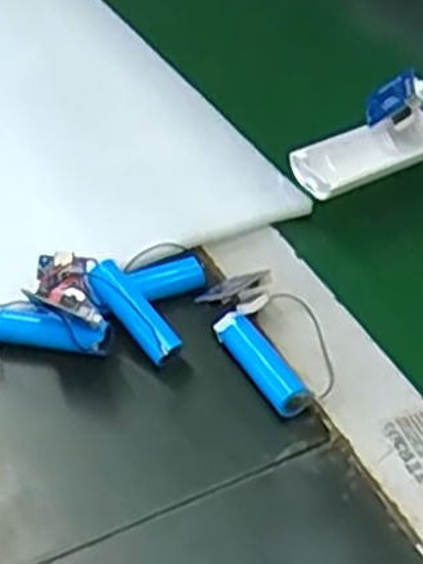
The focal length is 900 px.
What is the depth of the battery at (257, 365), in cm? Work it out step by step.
Opposite edges: (223, 317), (302, 413)
Actual size: about 4.9 cm
Size in the image = sqrt((302 - 223)^2 + (413 - 317)^2) = 124 px
Distance from the camera = focal length * actual size / size in the image = 900 * 4.9 / 124 = 35.6 cm
